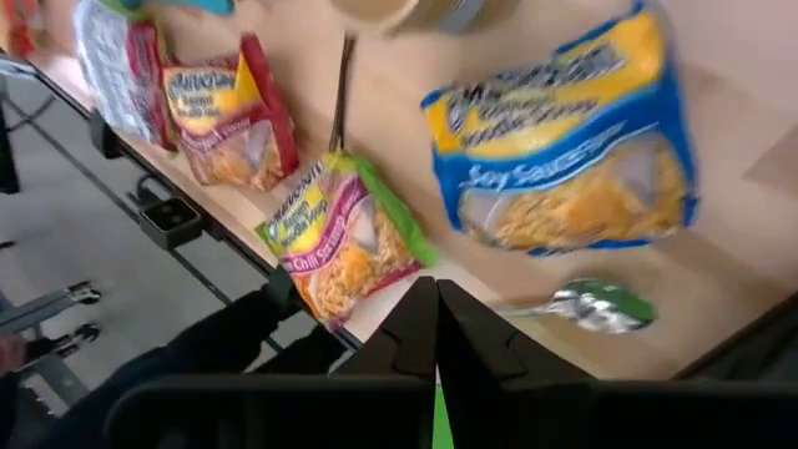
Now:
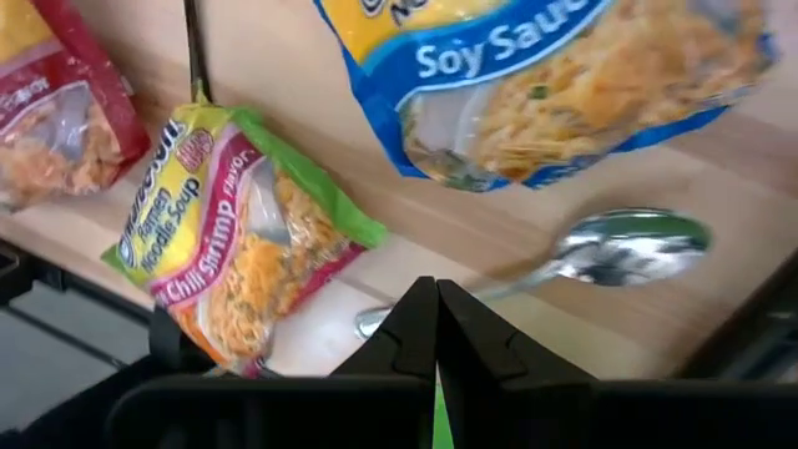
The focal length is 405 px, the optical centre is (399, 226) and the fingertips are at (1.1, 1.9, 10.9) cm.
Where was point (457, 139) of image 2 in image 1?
[486, 222]
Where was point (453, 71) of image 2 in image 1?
[489, 183]
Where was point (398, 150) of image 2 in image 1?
[453, 213]
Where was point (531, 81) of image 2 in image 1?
[534, 200]
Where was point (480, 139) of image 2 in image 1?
[499, 226]
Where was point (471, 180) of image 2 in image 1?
[495, 243]
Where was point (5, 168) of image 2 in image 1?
[216, 168]
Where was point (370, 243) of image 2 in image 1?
[428, 263]
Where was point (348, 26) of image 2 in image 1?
[436, 131]
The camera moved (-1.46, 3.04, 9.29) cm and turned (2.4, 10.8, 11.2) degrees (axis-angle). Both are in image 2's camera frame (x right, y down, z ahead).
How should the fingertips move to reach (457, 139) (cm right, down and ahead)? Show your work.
In image 1: (486, 222)
Lens distortion: small
Without the rotation = (486, 222) rotated by (-2.4, -10.8, -11.2) degrees = (408, 230)
Parallax in y = 230 - 139 = 91 px
Pixels from centre = 230 - 226 = 4 px
Depth = (focal length * move down - pixels from centre * move ahead) / parallax = (405 * 3.04 - 4 * 9.29) / 91 = (1231.2 - 37.16) / 91 = 1194.04 / 91 = 13.1 cm
Right of the camera = (x - centre x) * depth / focal length = (457 - 399) * 13.1 / 405 = 1.9 cm
Down from the camera = (y - centre y) * depth / focal length = (139 - 226) * 13.1 / 405 = -2.8 cm
From the fingertips = (right, down, depth) - fingertips = (1.9, -2.8, 13.1) - (1.1, 1.9, 10.9) = (0.8, -4.7, 2.2) cm
Between the fingers? no
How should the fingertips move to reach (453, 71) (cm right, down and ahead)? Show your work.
In image 1: (489, 183)
Lens distortion: small
Without the rotation = (489, 183) rotated by (-2.4, -10.8, -11.2) degrees = (403, 192)
Parallax in y = 192 - 71 = 121 px
Pixels from centre = 192 - 226 = -34 px
Depth = (focal length * move down - pixels from centre * move ahead) / parallax = (405 * 3.04 - (-34) * 9.29) / 121 = (1231.2 - (-315.86)) / 121 = 1547.06 / 121 = 12.8 cm
Right of the camera = (x - centre x) * depth / focal length = (453 - 399) * 12.8 / 405 = 1.7 cm
Down from the camera = (y - centre y) * depth / focal length = (71 - 226) * 12.8 / 405 = -4.9 cm
From the fingertips = (right, down, depth) - fingertips = (1.7, -4.9, 12.8) - (1.1, 1.9, 10.9) = (0.6, -6.8, 1.9) cm
Between the fingers? no
